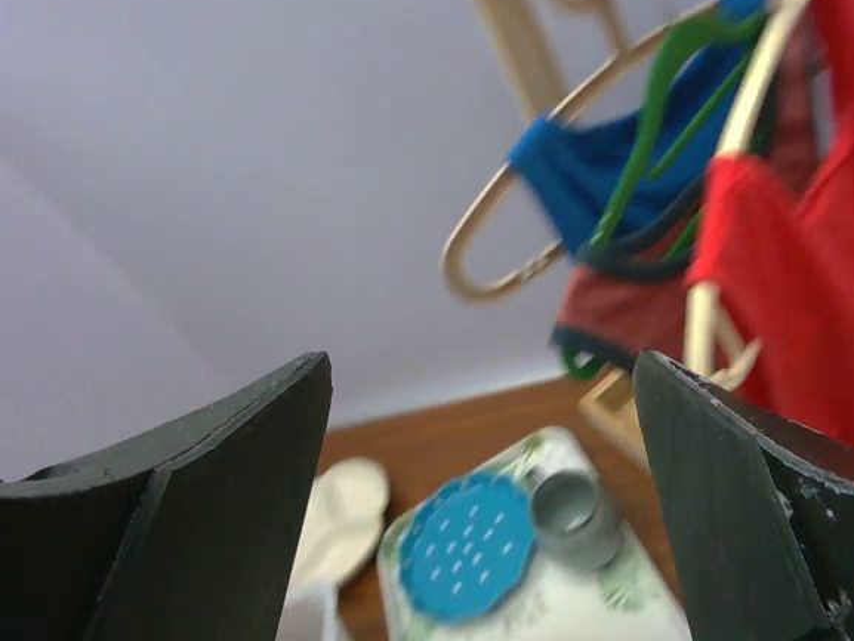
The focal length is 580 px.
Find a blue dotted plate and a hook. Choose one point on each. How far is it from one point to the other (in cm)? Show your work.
Blue dotted plate: pixel (465, 560), depth ≈ 72.1 cm
Hook: pixel (600, 3), depth ≈ 42.0 cm
Difference across the image ≈ 55.2 cm
Depth difference = 72.1 - 42.0 = 30.1 cm
Straight-line distance = √(difference across the image² + depth difference²) = √(55.2² + 30.1²) = 62.9 cm
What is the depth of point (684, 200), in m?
0.44
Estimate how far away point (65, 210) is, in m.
0.89
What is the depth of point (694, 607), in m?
0.11
